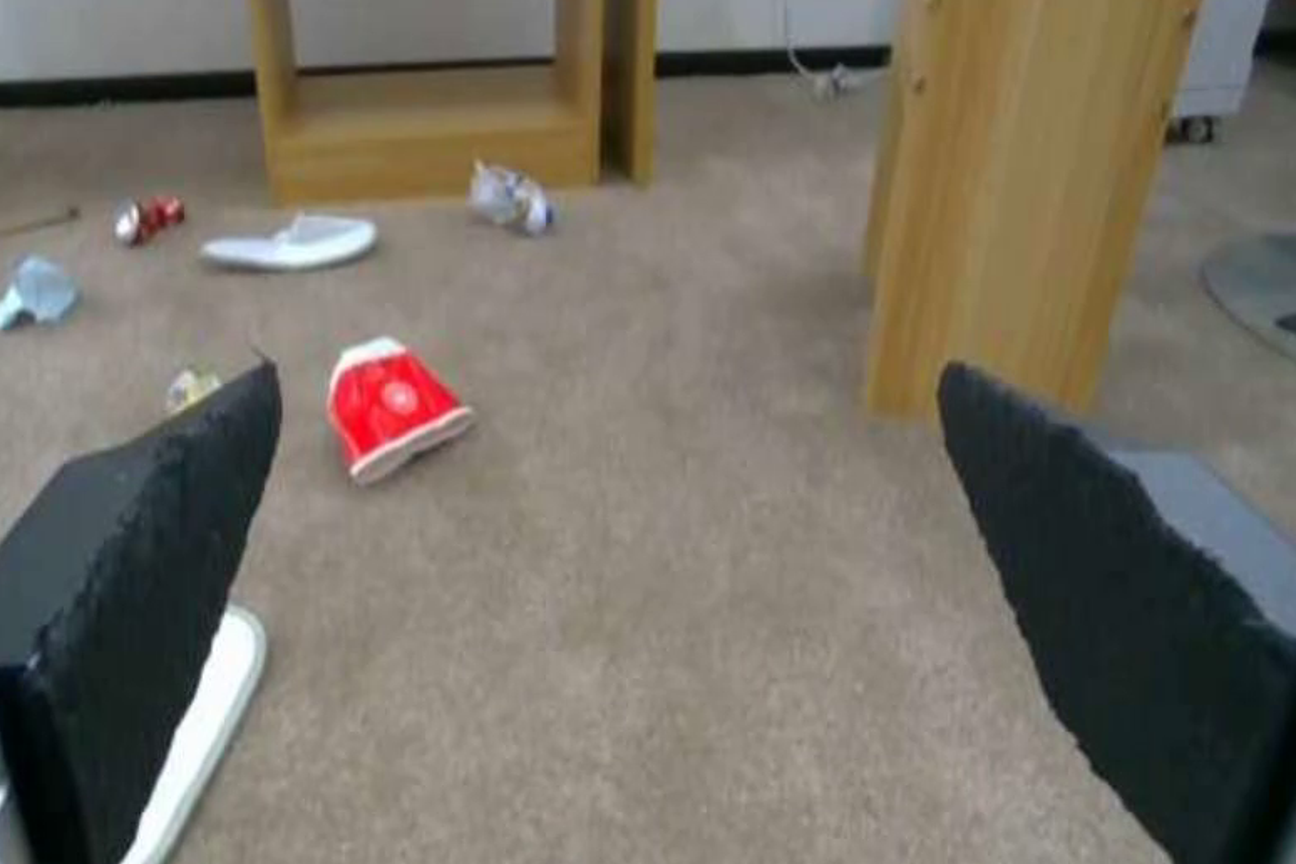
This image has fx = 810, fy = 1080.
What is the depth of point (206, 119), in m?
1.78
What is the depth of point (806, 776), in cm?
60.5
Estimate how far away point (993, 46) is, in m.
0.79
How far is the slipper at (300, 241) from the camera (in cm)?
119.7
